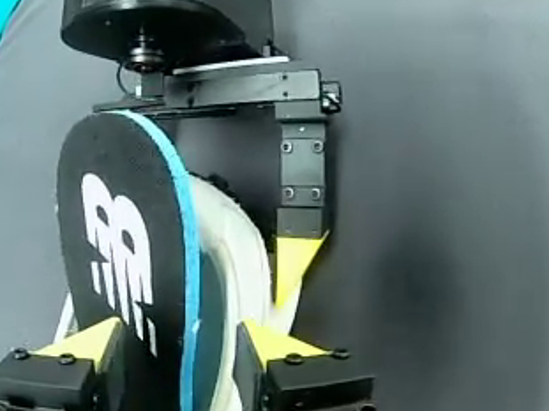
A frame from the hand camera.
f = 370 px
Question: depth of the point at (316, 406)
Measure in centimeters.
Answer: I'd say 7.8 cm.

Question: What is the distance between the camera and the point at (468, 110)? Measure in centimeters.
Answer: Maybe 22.1 cm.

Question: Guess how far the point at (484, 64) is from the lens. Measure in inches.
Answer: I'd estimate 9.0 in.

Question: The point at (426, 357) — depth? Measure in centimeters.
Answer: 18.3 cm, roughly.

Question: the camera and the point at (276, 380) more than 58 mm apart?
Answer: yes

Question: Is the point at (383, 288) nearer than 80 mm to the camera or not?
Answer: no

